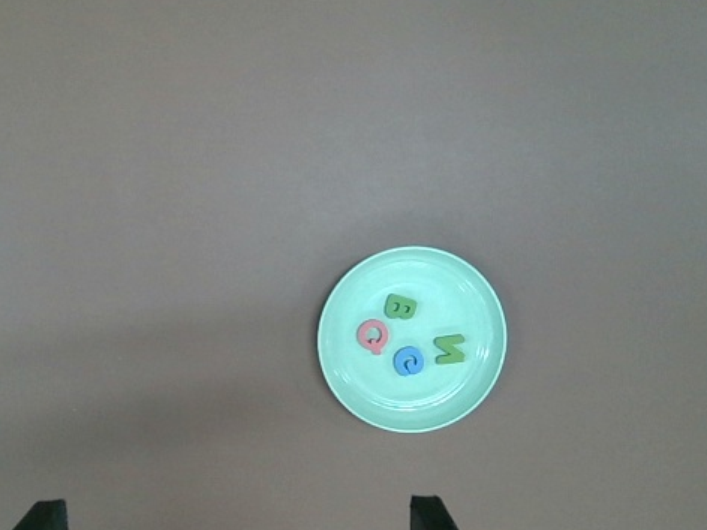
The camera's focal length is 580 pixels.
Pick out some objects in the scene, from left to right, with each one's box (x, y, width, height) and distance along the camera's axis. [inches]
1. mint green plate: [318, 247, 188, 186], 24.6 in
2. green letter: [383, 293, 33, 26], 24.5 in
3. green letter: [434, 334, 32, 31], 24.6 in

